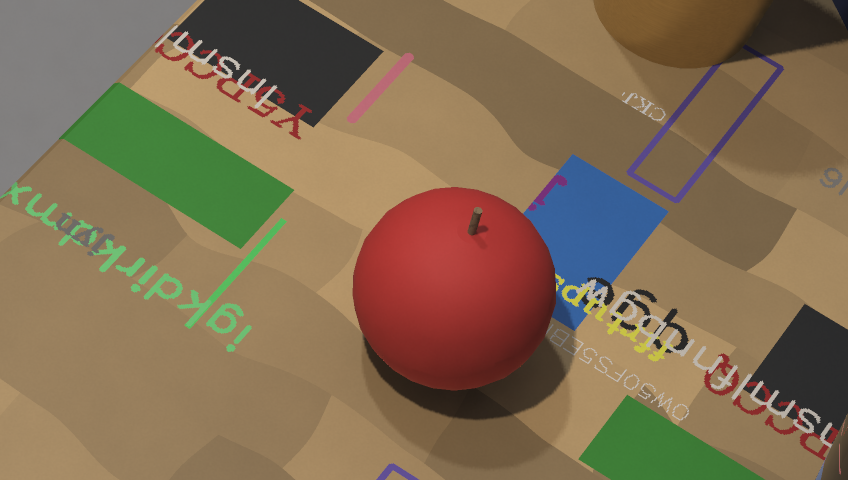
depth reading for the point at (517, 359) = 92.4cm.
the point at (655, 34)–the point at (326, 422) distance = 18.5cm.
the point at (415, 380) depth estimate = 93.0cm.
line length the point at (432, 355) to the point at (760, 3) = 18.5cm.
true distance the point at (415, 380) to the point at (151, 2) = 113.5cm.
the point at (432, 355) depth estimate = 91.4cm.
